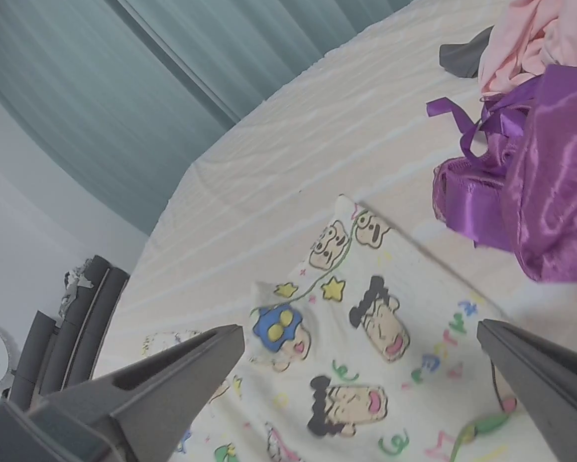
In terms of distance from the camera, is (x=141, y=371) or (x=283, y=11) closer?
(x=141, y=371)

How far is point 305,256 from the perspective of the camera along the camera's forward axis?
270 millimetres

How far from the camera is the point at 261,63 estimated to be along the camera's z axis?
1160 mm

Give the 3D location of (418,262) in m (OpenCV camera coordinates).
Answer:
(0.086, 0.023, 0.158)

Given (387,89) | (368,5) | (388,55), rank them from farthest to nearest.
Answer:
(368,5)
(388,55)
(387,89)

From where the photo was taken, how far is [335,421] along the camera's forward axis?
156 millimetres

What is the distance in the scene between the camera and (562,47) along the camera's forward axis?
0.08 m

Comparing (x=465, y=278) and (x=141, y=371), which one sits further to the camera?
(x=465, y=278)

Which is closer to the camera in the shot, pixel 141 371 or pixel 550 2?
pixel 141 371

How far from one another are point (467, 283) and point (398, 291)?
0.05m

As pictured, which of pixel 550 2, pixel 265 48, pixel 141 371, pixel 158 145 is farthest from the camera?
pixel 158 145

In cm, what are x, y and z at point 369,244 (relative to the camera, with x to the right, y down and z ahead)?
(6.3, 1.1, 19.6)

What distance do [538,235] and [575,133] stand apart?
0.06 m

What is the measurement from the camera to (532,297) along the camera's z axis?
104mm

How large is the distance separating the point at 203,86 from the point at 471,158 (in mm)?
1499

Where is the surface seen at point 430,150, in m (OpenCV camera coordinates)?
(0.139, -0.079, 0.221)

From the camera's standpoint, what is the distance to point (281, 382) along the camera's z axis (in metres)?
0.20

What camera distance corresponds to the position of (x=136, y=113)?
1465mm

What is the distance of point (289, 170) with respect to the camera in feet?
1.41

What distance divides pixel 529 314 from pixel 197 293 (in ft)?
1.42

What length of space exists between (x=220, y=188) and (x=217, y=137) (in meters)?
0.99

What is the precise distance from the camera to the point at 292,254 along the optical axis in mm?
296

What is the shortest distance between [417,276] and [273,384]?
15.1 centimetres
